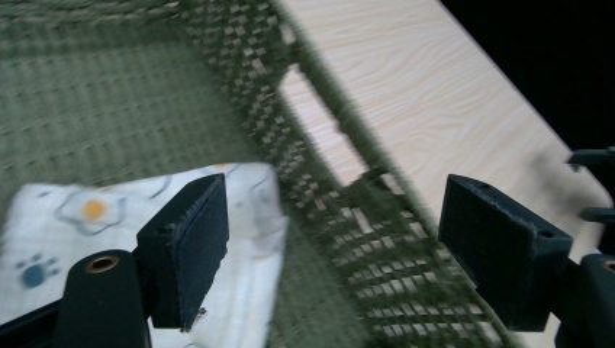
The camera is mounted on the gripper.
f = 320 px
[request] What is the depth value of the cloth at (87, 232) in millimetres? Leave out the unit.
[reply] 181
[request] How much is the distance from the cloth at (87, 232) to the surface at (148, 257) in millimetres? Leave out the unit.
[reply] 149
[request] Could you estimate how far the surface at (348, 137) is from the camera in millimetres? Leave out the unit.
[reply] 172
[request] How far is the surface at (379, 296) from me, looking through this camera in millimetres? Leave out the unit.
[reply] 215
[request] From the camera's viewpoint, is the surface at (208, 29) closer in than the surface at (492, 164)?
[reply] Yes
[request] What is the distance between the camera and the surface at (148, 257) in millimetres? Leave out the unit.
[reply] 66
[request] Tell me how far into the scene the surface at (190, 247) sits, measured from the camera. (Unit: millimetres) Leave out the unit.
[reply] 73
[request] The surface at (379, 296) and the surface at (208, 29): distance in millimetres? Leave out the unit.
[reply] 249
